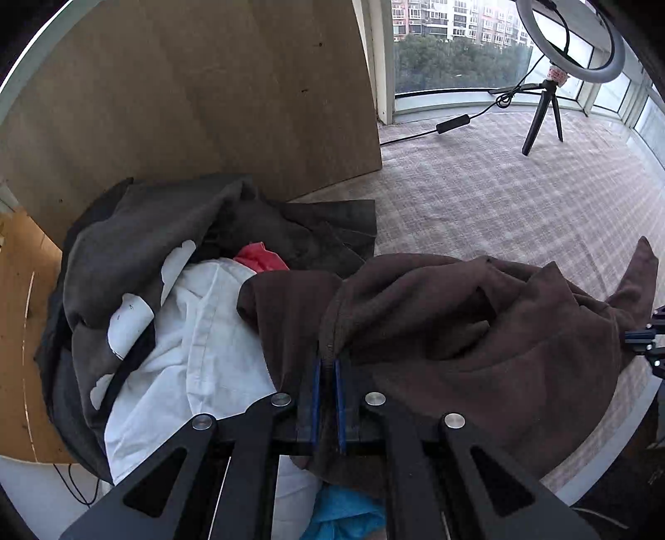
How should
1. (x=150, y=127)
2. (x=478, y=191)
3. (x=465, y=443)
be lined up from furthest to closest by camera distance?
1. (x=478, y=191)
2. (x=150, y=127)
3. (x=465, y=443)

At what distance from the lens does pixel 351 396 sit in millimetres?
84

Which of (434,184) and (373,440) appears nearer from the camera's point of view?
(373,440)

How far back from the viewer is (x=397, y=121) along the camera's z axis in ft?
1.56

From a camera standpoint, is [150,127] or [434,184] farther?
[434,184]

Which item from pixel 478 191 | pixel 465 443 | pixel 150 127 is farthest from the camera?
pixel 478 191

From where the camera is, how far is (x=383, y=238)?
0.38 m

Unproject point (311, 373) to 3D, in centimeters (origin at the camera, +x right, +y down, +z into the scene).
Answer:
(-0.6, 3.6, 9.7)

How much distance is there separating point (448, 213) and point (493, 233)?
0.277 feet

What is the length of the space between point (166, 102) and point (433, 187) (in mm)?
427

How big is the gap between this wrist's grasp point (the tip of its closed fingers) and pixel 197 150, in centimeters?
29.2

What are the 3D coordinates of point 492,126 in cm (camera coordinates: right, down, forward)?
(40.0, -37.4, 44.0)

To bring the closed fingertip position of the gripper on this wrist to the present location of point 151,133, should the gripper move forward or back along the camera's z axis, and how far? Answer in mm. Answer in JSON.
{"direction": "forward", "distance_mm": 89}

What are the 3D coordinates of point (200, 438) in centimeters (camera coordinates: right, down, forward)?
(-3.8, 4.8, 6.0)

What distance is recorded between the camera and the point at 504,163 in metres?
0.40

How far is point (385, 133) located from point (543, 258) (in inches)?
15.58

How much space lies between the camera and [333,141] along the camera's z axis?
33.3cm

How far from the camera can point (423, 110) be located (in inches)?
18.71

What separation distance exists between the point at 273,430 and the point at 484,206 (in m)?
0.45

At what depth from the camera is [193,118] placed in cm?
22.9

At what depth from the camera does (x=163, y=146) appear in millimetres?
239

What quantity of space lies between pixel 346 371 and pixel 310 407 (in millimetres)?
25

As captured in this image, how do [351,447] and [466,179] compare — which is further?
[466,179]

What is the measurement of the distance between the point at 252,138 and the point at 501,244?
39.8 cm

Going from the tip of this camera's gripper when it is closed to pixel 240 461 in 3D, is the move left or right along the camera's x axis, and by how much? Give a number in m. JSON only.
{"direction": "left", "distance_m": 0.023}

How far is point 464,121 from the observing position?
0.42 m

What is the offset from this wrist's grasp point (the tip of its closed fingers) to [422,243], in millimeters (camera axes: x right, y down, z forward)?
(145, -92, 237)
